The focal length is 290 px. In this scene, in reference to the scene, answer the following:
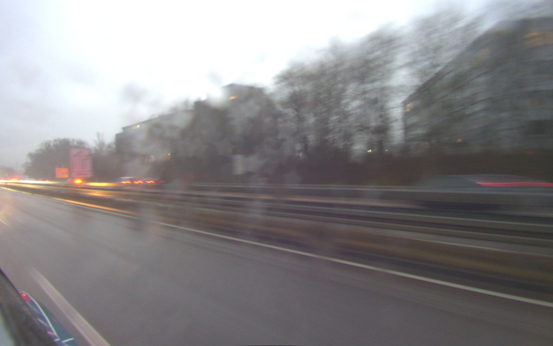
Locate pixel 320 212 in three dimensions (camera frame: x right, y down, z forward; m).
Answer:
(1.10, 0.88, 6.46)

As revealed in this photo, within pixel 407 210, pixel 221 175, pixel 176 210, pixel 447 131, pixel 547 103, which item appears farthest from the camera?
pixel 221 175

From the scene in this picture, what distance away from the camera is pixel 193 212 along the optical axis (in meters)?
11.4

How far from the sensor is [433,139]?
24.2m

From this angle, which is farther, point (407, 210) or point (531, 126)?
point (531, 126)

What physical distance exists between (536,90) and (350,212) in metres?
20.6

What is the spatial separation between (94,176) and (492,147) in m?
27.6

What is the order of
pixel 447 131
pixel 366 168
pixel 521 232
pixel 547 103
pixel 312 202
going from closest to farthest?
pixel 521 232 < pixel 312 202 < pixel 547 103 < pixel 447 131 < pixel 366 168

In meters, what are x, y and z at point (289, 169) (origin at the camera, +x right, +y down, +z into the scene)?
(2.05, -0.32, 33.64)

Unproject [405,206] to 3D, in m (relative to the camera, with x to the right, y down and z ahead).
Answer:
(2.63, 0.65, 5.68)

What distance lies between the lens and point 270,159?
117ft

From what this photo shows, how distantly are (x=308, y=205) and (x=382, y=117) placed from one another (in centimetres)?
2083

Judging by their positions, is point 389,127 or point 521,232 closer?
point 521,232

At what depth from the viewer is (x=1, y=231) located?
27.4 feet

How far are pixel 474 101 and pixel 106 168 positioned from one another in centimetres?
2710

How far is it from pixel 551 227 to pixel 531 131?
20259 mm

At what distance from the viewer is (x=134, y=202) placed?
13957 millimetres

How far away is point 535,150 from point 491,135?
4.04m

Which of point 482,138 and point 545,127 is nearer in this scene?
point 545,127

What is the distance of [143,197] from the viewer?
40.8 ft

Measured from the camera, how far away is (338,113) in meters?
28.3

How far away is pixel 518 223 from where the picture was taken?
4.23 meters

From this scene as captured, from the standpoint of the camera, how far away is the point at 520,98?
19054 millimetres
